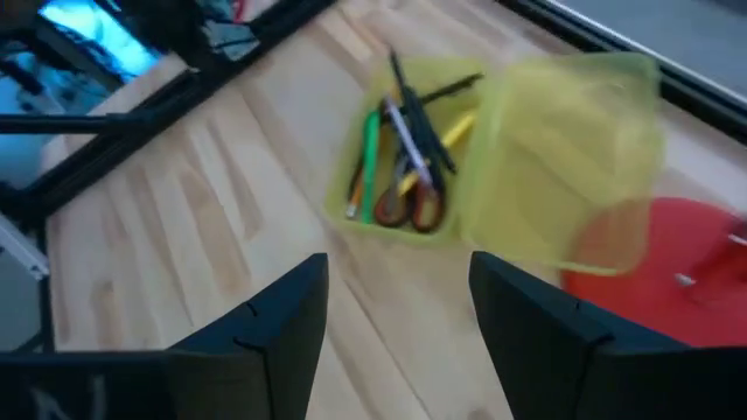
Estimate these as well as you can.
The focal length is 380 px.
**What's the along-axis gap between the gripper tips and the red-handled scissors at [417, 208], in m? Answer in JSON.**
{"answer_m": 0.273}

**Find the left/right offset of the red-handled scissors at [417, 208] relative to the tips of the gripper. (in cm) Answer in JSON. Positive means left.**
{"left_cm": -3.5}

